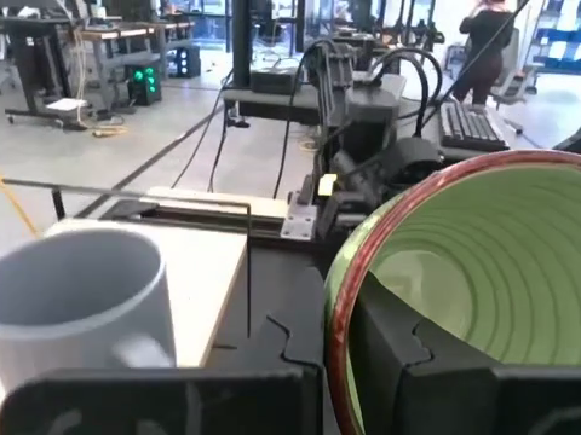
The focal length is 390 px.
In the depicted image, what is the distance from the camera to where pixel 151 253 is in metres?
0.215

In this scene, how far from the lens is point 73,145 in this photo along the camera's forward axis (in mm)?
3539

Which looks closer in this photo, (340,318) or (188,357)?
(340,318)

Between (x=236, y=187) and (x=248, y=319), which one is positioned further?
(x=236, y=187)

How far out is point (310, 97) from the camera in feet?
3.467

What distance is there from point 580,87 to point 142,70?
5373 mm

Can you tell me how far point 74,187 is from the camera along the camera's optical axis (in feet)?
9.166

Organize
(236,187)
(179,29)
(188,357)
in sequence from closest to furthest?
(188,357) < (236,187) < (179,29)

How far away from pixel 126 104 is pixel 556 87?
205.57 inches

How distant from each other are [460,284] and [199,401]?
12.7 centimetres

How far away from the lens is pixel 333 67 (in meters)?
0.611

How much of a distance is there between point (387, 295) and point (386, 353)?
21 millimetres

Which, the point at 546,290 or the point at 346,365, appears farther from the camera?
the point at 546,290

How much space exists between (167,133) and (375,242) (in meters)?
4.181

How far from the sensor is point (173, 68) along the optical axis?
5.019 meters

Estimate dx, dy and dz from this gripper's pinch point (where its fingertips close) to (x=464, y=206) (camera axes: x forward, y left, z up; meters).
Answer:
(0.006, -0.039, 0.024)

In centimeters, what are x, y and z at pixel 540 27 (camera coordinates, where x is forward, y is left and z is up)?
(442.6, -287.7, 219.4)

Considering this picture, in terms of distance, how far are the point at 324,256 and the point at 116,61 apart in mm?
4588

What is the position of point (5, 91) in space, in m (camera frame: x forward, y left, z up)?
(4.678, 3.376, 1.498)

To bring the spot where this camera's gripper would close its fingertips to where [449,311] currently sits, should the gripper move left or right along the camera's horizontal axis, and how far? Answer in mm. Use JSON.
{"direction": "right", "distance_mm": 46}

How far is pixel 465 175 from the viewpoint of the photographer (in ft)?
0.282

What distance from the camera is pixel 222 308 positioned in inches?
12.20

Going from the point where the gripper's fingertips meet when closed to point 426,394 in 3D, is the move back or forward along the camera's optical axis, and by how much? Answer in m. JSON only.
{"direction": "back", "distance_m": 0.058}

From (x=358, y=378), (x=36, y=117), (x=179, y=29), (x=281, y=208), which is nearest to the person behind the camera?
(x=358, y=378)

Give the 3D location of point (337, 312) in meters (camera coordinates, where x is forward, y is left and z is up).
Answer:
(0.085, -0.010, -0.021)

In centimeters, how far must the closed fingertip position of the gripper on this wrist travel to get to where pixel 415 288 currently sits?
4.7

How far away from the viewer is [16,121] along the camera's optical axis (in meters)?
4.049
